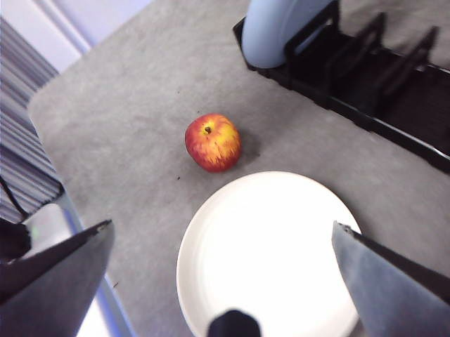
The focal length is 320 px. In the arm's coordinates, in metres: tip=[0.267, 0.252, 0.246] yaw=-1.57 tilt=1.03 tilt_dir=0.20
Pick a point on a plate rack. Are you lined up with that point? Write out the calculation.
Plate rack: pixel (394, 91)
Going straight down, the gripper lands at: (299, 325)
Error right in the picture ≈ 0.147 m
Error up in the picture ≈ 0.243 m
Picture right, in the arm's axes = (cos(yaw), sin(yaw)) = (cos(-1.57), sin(-1.57)) = (0.001, -1.000)
Picture up, in the arm's axes = (-sin(yaw), cos(yaw)) = (1.000, 0.001)
Move = error right × picture right + error up × picture up = 0.147 × (0.001, -1.000) + 0.243 × (1.000, 0.001) = (0.243, -0.147) m
Goal = tip + move = (0.267, 0.252) + (0.243, -0.147) = (0.510, 0.105) m
Length of the move = √(0.243² + (-0.147)²) = 0.284 m
Lined up (within 0.02 m)? 0.284 ≥ 0.02, so no
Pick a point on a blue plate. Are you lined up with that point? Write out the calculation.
Blue plate: pixel (281, 24)
Going straight down, the gripper lands at: (299, 325)
Error right in the picture ≈ 0.032 m (as if seen from straight overhead; perspective puts the point's pixel left of the landing spot)
Error up in the picture ≈ 0.295 m
Picture right, in the arm's axes = (cos(yaw), sin(yaw)) = (cos(-1.57), sin(-1.57)) = (0.001, -1.000)
Picture up, in the arm's axes = (-sin(yaw), cos(yaw)) = (1.000, 0.001)
Move = error right × picture right + error up × picture up = 0.032 × (0.001, -1.000) + 0.295 × (1.000, 0.001) = (0.295, -0.032) m
Goal = tip + move = (0.267, 0.252) + (0.295, -0.032) = (0.562, 0.220) m
Length of the move = √(0.295² + (-0.032)²) = 0.297 m
Lined up (within 0.02 m)? 0.297 ≥ 0.02, so no
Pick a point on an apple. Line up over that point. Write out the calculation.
Apple: pixel (213, 142)
Going straight down, the gripper lands at: (299, 325)
Error right in the picture ≈ -0.073 m
Error up in the picture ≈ 0.195 m
Picture right, in the arm's axes = (cos(yaw), sin(yaw)) = (cos(-1.57), sin(-1.57)) = (0.001, -1.000)
Picture up, in the arm's axes = (-sin(yaw), cos(yaw)) = (1.000, 0.001)
Move = error right × picture right + error up × picture up = -0.073 × (0.001, -1.000) + 0.195 × (1.000, 0.001) = (0.195, 0.073) m
Goal = tip + move = (0.267, 0.252) + (0.195, 0.073) = (0.462, 0.325) m
Length of the move = √(0.195² + 0.073²) = 0.208 m
Already lined up (within 0.02 m)? 0.208 ≥ 0.02, so no
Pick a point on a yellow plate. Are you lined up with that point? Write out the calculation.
Yellow plate: pixel (267, 246)
Going straight down, the gripper lands at: (299, 325)
Error right in the picture ≈ -0.026 m
Error up in the picture ≈ 0.082 m
Picture right, in the arm's axes = (cos(yaw), sin(yaw)) = (cos(-1.57), sin(-1.57)) = (0.001, -1.000)
Picture up, in the arm's axes = (-sin(yaw), cos(yaw)) = (1.000, 0.001)
Move = error right × picture right + error up × picture up = -0.026 × (0.001, -1.000) + 0.082 × (1.000, 0.001) = (0.082, 0.026) m
Goal = tip + move = (0.267, 0.252) + (0.082, 0.026) = (0.349, 0.278) m
Length of the move = √(0.082² + 0.026²) = 0.086 m
Lined up (within 0.02 m)? 0.086 ≥ 0.02, so no
